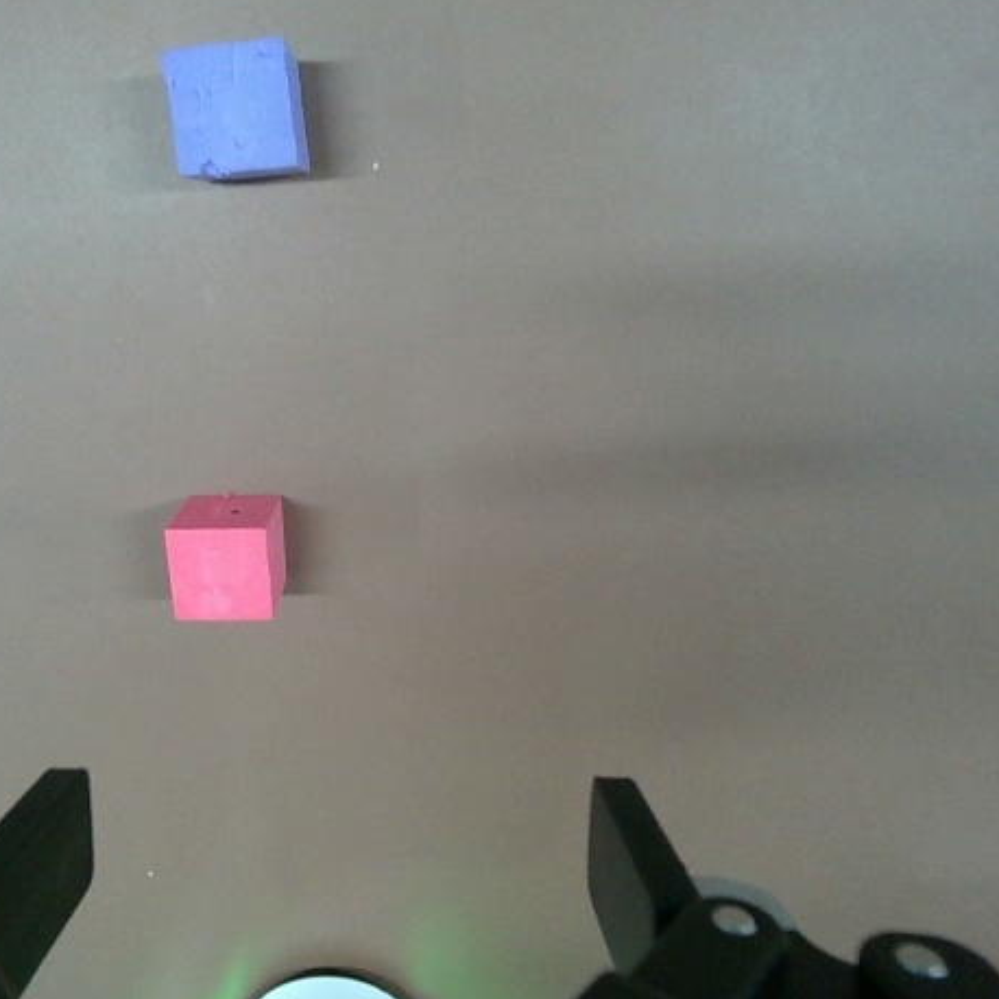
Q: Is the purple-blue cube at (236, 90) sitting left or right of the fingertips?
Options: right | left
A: left
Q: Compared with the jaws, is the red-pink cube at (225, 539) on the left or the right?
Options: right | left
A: left
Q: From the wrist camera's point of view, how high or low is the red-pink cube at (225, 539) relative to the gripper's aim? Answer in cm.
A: Up: 1.3 centimeters
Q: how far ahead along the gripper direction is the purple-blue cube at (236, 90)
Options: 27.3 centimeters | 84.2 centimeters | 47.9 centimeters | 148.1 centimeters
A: 27.3 centimeters
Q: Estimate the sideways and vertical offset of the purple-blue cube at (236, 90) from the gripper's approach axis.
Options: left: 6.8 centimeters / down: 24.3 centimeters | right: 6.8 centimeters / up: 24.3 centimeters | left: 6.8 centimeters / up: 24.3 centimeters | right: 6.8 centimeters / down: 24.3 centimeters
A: left: 6.8 centimeters / up: 24.3 centimeters
